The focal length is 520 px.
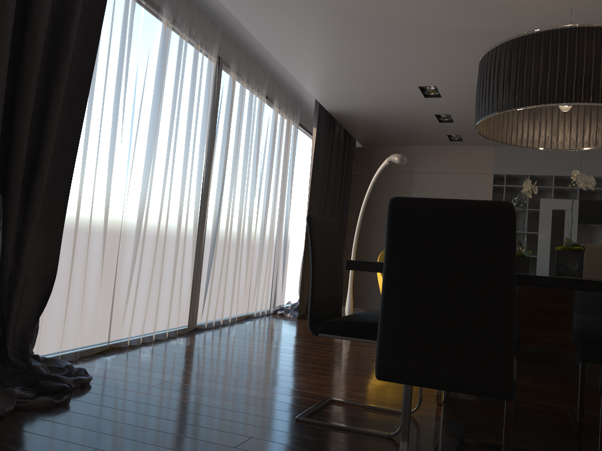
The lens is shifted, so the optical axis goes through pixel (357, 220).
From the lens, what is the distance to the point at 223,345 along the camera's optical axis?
4.07m

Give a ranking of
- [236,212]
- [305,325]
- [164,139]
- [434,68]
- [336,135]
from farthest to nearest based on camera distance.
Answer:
[336,135] → [305,325] → [236,212] → [434,68] → [164,139]

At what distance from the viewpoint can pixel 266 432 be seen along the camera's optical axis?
2198mm

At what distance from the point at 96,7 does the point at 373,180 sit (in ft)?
10.3

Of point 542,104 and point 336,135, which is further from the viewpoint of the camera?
point 336,135

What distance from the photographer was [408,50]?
4.26 meters

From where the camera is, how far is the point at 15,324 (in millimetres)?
2571

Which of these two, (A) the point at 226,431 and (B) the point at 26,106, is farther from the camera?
(B) the point at 26,106

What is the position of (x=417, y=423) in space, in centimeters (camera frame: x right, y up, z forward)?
(28, -98, 248)

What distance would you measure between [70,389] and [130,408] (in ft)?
1.20

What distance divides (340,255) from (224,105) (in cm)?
266

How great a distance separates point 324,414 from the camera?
2.51m

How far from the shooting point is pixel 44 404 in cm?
228

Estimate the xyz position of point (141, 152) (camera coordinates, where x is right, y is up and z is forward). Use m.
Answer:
(-1.53, 0.48, 3.66)

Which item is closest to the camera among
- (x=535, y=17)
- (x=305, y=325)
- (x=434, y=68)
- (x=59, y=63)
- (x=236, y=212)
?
(x=59, y=63)

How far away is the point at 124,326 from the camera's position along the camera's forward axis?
11.8ft

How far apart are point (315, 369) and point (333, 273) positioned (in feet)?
3.75

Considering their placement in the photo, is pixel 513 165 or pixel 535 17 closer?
pixel 535 17

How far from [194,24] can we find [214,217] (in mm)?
1642

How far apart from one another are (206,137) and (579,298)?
3366 mm

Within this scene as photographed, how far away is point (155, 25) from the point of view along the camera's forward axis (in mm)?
3758

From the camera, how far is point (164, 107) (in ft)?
12.9

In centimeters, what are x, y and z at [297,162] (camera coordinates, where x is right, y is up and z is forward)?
(-82, 79, 700)
